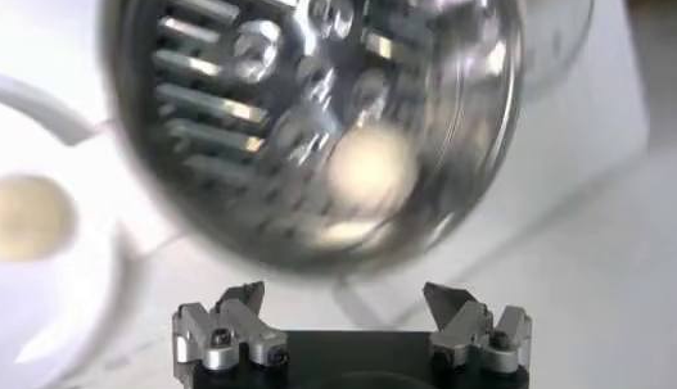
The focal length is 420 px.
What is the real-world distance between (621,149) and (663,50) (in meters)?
0.374

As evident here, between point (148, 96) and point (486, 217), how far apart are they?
19.39 inches

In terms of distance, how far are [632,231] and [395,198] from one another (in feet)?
1.047

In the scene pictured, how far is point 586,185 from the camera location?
0.620 meters

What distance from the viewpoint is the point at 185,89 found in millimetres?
315

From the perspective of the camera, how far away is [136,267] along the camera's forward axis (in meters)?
0.436

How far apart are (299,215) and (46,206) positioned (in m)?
0.264

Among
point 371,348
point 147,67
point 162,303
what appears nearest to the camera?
point 371,348

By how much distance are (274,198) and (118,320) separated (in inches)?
9.65

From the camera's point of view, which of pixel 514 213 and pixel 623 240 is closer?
pixel 623 240

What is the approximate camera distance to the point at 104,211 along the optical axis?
1.381 feet

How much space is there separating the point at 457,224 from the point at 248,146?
0.185m

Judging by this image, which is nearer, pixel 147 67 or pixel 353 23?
pixel 147 67

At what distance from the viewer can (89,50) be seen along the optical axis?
0.414 m

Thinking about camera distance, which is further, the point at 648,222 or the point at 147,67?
the point at 648,222

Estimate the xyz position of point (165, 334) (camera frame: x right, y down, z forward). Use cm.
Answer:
(-19.9, 16.0, 47.4)

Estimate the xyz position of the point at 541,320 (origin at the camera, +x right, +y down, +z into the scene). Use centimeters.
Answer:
(21.6, 13.4, 45.3)

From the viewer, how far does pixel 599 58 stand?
66.4 cm

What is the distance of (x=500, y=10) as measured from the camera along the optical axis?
34.9cm

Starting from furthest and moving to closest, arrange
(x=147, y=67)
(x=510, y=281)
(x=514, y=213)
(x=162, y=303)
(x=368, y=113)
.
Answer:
(x=514, y=213) → (x=510, y=281) → (x=162, y=303) → (x=368, y=113) → (x=147, y=67)

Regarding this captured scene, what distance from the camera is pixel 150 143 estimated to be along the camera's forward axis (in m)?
0.288

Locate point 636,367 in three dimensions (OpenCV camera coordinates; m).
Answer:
(0.261, 0.152, 0.374)

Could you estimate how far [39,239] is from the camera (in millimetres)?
412
